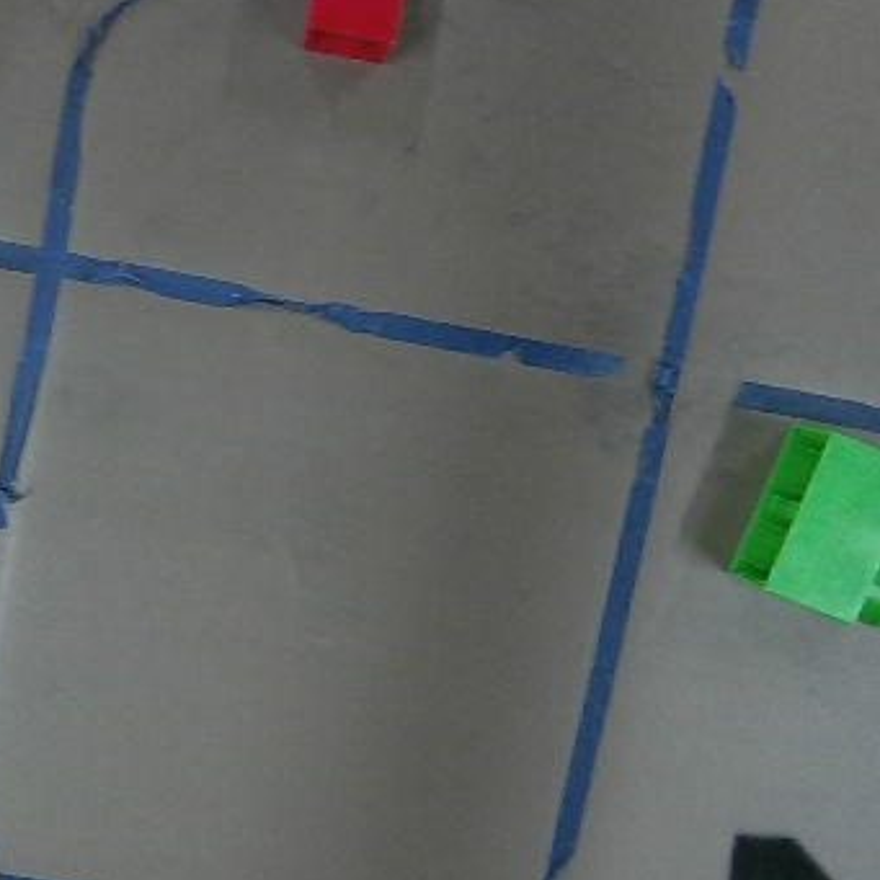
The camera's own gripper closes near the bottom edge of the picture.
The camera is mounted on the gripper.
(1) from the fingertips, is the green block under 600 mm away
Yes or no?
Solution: yes
